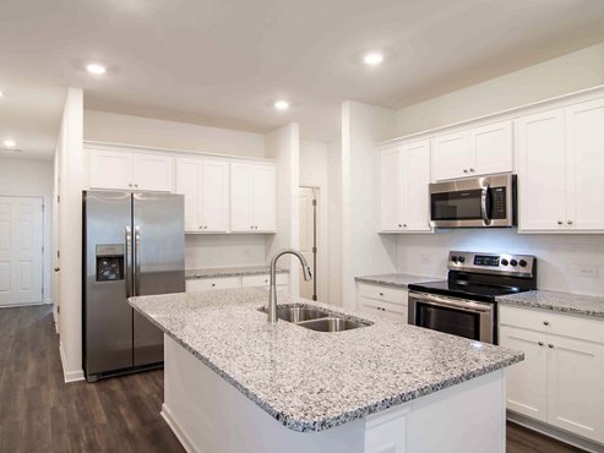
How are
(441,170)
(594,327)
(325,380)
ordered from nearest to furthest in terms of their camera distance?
(325,380) < (594,327) < (441,170)

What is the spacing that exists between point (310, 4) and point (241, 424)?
7.49ft

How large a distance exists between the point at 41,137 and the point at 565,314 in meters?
6.20

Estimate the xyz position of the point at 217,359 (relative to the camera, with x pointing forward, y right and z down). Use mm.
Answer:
(1451, -306, 478)

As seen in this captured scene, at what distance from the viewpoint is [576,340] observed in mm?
2578

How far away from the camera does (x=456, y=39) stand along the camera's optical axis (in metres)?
2.86

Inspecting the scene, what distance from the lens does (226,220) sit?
4.72m

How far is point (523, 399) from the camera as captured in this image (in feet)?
9.29

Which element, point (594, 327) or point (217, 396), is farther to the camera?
point (594, 327)

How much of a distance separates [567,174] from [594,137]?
0.27 m

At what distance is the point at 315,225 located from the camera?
20.4 ft

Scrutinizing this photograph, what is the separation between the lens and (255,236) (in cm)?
529

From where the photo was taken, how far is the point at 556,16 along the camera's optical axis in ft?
8.52

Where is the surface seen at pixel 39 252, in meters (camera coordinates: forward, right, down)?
(7.03, -4.70, 0.47)

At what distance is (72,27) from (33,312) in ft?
18.1

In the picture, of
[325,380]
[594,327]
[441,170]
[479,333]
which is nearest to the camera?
[325,380]

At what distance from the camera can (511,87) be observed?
11.6ft

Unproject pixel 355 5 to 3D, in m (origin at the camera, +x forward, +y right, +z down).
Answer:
(2.39, 0.31, -1.29)

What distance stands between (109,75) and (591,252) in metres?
3.93

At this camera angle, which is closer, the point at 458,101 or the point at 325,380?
the point at 325,380

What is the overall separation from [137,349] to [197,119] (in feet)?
8.53

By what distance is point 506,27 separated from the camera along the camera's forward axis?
2.71 m

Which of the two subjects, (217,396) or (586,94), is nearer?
(217,396)
